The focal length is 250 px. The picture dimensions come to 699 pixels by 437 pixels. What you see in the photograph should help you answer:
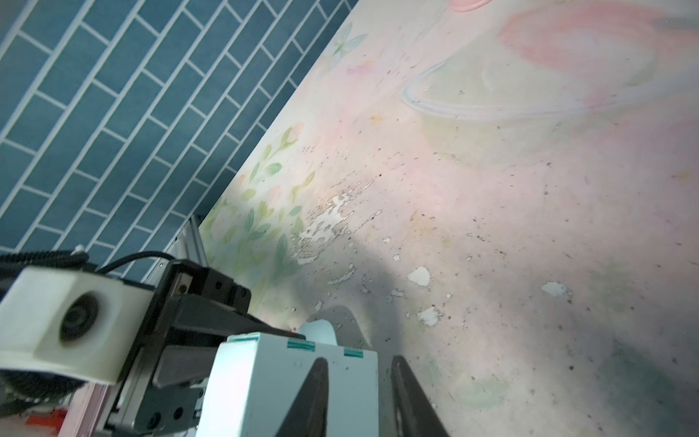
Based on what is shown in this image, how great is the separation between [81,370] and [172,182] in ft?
1.772

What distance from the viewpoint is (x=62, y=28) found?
38.2 cm

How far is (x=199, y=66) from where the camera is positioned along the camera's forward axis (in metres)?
0.491

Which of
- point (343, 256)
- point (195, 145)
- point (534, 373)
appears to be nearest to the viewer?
point (534, 373)

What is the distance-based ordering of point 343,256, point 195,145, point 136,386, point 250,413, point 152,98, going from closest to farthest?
point 250,413
point 136,386
point 343,256
point 152,98
point 195,145

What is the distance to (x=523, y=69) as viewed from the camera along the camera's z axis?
261mm

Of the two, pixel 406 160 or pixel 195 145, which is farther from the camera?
pixel 195 145

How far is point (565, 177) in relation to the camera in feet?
0.667

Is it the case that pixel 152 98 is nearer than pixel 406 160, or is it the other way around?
pixel 406 160

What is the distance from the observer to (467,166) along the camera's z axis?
0.255 meters

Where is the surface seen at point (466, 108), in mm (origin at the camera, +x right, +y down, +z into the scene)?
(127, -128, 282)

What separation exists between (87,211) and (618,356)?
789 millimetres

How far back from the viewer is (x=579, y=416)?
5.96 inches

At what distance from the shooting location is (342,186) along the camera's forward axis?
1.137 ft

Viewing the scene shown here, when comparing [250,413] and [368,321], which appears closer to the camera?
[250,413]

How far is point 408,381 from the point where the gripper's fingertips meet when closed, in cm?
2.4

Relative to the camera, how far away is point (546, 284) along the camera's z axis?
0.184m

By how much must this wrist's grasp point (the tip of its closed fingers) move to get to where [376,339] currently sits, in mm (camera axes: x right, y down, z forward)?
(22, 50, 145)

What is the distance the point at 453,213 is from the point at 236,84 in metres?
0.544

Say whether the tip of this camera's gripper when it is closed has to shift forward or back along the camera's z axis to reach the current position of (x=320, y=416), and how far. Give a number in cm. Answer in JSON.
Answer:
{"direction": "back", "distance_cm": 1.9}

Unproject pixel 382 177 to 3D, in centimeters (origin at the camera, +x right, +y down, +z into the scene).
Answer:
(3.4, -6.0, 31.3)

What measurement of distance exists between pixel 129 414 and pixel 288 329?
7.03 inches

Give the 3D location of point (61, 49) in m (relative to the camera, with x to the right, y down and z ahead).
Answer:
(-0.463, -0.264, 0.390)

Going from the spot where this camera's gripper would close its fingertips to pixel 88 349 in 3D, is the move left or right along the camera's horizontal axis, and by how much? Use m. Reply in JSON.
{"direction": "left", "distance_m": 0.120}

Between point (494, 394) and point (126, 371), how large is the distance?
241mm

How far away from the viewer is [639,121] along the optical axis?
0.190m

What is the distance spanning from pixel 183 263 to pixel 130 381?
70 millimetres
